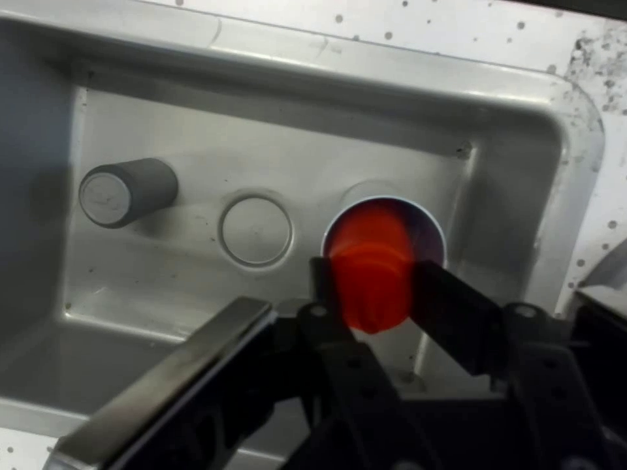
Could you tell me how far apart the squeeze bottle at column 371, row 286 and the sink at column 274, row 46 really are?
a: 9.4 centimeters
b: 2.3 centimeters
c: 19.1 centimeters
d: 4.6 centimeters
a
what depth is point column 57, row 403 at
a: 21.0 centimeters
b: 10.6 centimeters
a
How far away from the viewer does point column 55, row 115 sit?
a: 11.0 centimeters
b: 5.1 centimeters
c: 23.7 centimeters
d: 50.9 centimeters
c
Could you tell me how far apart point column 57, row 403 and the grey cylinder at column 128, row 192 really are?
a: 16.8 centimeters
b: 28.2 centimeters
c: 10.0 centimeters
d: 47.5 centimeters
c
